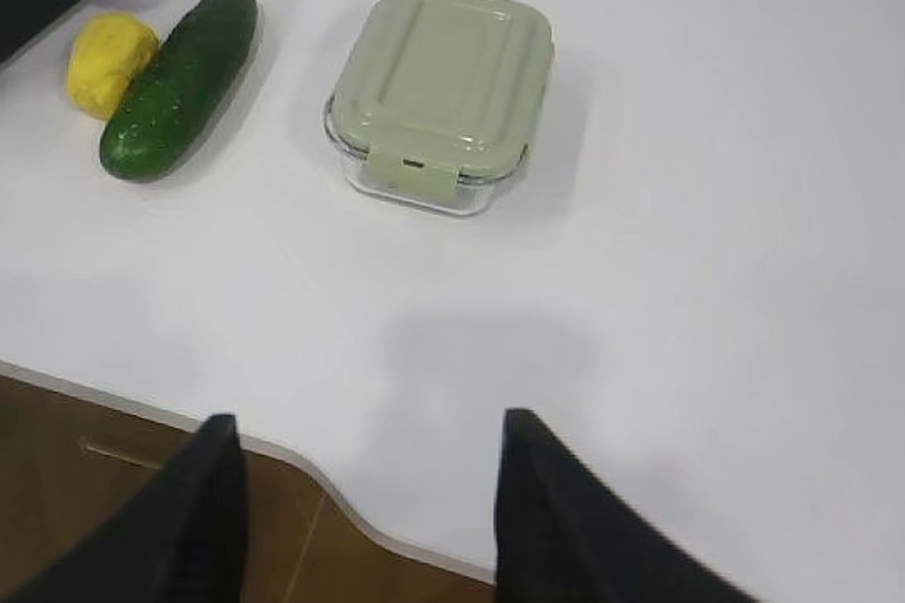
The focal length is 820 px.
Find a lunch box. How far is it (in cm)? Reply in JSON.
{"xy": [444, 92], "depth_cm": 43.5}
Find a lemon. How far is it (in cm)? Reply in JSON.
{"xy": [110, 64], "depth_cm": 45.6}
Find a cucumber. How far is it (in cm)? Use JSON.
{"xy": [179, 80], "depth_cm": 45.3}
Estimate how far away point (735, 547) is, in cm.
37.5
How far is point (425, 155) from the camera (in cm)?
42.9
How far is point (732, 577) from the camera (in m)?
0.37
